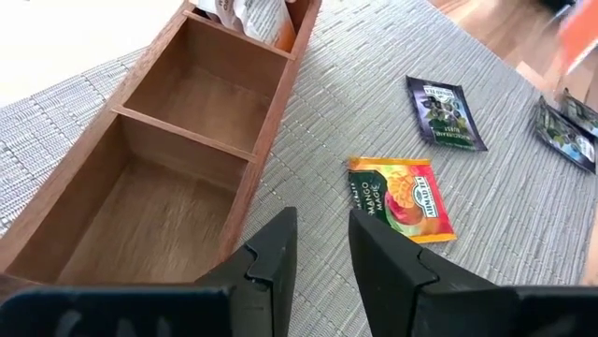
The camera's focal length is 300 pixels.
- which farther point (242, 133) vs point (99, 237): point (242, 133)
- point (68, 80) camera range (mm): 187
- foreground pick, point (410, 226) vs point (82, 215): point (82, 215)
